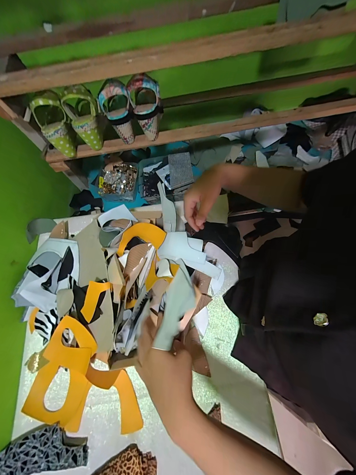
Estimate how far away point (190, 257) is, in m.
0.405
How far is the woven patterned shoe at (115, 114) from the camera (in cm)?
48.0
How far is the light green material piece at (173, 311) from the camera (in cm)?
32.3
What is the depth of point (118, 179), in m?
0.722
